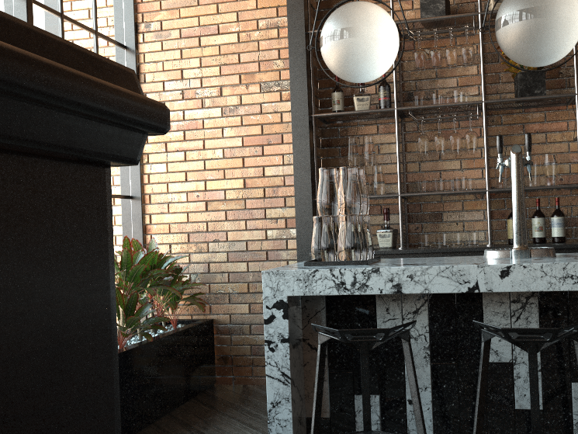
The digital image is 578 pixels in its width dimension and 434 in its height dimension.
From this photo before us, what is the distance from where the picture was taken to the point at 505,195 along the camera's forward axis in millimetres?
4689

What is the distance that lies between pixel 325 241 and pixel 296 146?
1.86m

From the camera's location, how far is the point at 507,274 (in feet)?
8.05

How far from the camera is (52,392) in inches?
13.7

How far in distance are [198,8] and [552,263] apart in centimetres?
333

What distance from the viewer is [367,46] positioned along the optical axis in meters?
2.80

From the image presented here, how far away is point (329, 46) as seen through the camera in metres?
2.86

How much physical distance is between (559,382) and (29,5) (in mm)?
3257

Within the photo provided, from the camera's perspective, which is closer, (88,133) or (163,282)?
(88,133)

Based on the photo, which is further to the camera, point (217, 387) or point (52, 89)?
point (217, 387)

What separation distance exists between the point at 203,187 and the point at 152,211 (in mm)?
426

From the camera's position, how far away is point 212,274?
190 inches

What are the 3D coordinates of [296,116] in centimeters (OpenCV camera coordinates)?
(5, -68, 466)

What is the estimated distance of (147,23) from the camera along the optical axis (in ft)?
16.3

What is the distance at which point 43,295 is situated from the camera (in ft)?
1.13

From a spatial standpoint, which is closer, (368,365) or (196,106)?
(368,365)

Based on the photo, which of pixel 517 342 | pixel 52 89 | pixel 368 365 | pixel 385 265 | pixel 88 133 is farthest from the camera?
pixel 385 265

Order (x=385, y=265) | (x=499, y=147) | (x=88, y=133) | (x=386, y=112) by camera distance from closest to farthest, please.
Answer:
(x=88, y=133)
(x=385, y=265)
(x=499, y=147)
(x=386, y=112)

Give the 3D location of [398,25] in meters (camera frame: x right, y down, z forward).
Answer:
(0.78, -1.37, 4.89)

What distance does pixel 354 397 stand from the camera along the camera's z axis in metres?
2.81

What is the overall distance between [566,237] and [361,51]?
8.29 ft

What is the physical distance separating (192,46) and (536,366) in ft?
11.2

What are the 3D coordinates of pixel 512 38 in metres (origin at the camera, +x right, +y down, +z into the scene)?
(0.88, -0.70, 2.69)
